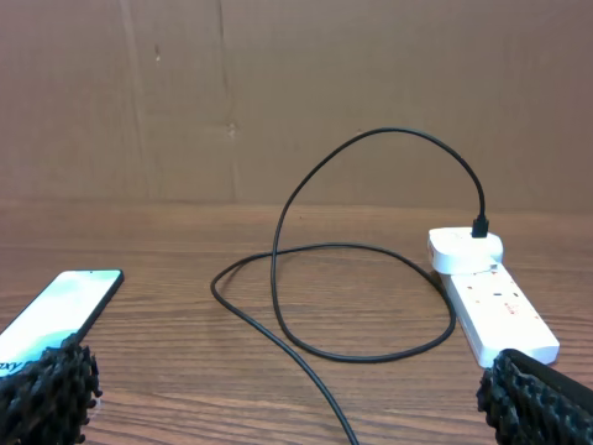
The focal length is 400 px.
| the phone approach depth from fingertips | 240 mm. |
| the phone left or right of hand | Left. |
